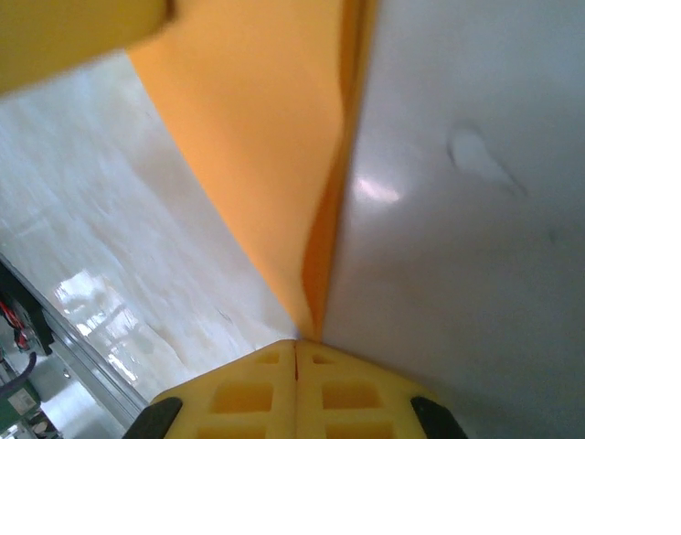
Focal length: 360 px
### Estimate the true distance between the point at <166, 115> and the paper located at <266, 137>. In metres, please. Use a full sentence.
In the real scene, the point at <166, 115> and the paper located at <266, 137> are separated by 0.029 m, point to point.

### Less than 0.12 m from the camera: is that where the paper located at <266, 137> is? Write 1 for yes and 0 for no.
1

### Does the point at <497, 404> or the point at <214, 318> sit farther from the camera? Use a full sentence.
Of the two, the point at <497, 404> and the point at <214, 318>, the farther is the point at <214, 318>.

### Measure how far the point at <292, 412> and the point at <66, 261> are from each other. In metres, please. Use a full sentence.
As the crow flies, the point at <292, 412> to the point at <66, 261> is 0.180 m.

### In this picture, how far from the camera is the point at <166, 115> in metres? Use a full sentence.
The camera is separated from the point at <166, 115> by 0.083 m.

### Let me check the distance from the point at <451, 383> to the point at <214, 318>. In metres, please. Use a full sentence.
The point at <451, 383> and the point at <214, 318> sit about 0.072 m from each other.

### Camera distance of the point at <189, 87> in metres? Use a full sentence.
The depth of the point at <189, 87> is 0.075 m.

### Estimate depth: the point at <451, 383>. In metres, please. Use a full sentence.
The depth at the point at <451, 383> is 0.067 m.

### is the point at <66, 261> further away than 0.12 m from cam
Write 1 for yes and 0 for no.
1

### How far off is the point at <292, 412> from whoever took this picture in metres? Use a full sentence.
The point at <292, 412> has a depth from the camera of 0.060 m.

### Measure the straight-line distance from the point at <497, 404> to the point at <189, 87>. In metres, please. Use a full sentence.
Between the point at <497, 404> and the point at <189, 87>, the distance is 0.085 m.

